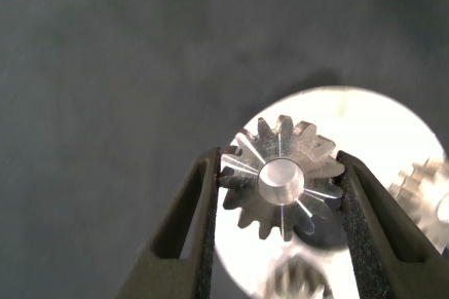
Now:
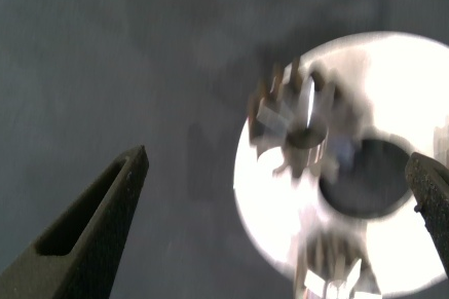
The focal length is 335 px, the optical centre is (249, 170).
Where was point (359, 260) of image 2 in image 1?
[322, 286]
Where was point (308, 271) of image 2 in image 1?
[275, 296]
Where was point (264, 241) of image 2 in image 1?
[234, 264]
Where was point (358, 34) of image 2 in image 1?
[330, 86]
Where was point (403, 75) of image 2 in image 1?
[365, 123]
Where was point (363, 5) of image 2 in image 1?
[335, 64]
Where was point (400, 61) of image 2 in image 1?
[363, 111]
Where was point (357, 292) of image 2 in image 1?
out of view
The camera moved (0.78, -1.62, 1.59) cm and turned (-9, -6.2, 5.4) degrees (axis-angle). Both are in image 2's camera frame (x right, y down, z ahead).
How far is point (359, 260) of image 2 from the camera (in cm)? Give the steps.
Match in image 1: (322, 286)
Lens distortion: small
Corrected for the turn = (322, 286) rotated by (9, 6.2, -5.4) degrees = (366, 223)
Shift in y = 223 - 260 = -37 px
Pixels from centre = 223 - 170 = 53 px
Depth = (focal length * move down - pixels from centre * move ahead) / shift = (335 * (-1.62) - 53 * 1.59) / (-37) = (-542.7 - 84.27) / (-37) = -626.97 / (-37) = 16.9 cm
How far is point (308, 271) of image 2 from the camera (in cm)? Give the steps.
Match in image 1: (275, 296)
Lens distortion: small
Corrected for the turn = (275, 296) rotated by (9, 6.2, -5.4) degrees = (319, 236)
Shift in y = 236 - 271 = -35 px
Pixels from centre = 236 - 170 = 66 px
Depth = (focal length * move down - pixels from centre * move ahead) / shift = (335 * (-1.62) - 66 * 1.59) / (-35) = (-542.7 - 104.94) / (-35) = -647.64 / (-35) = 18.5 cm
